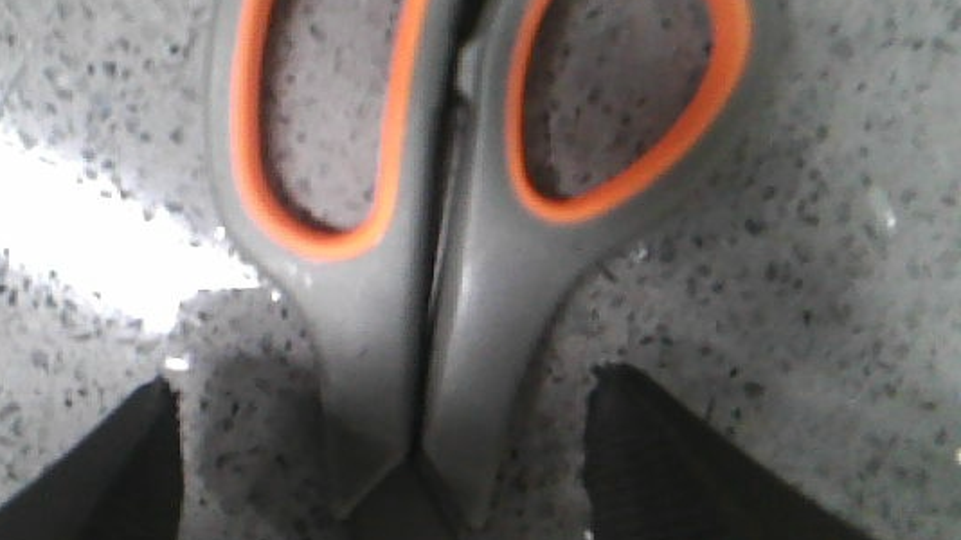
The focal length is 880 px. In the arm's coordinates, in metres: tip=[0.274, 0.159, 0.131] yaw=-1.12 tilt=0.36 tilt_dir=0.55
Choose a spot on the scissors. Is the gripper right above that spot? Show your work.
Scissors: at (427, 350)
Going straight down, the gripper lands at: (398, 425)
Error right in the image ≈ 0.005 m
Error up in the image ≈ 0.010 m
Image right, in the arm's axes = (cos(yaw), sin(yaw)) = (cos(-1.12), sin(-1.12)) = (0.436, -0.900)
Image up, in the arm's axes = (-sin(yaw), cos(yaw)) = (0.900, 0.436)
Move = error right × image right + error up × image up = 0.005 × (0.436, -0.900) + 0.010 × (0.900, 0.436) = (0.011, 0.000) m
New position = tip + move = (0.274, 0.159) + (0.011, 0.000) = (0.285, 0.159) m
Distance to move = √(0.011² + 0.000²) = 0.011 m
Lined up (within 0.02 m)? 0.011 < 0.02, so yes
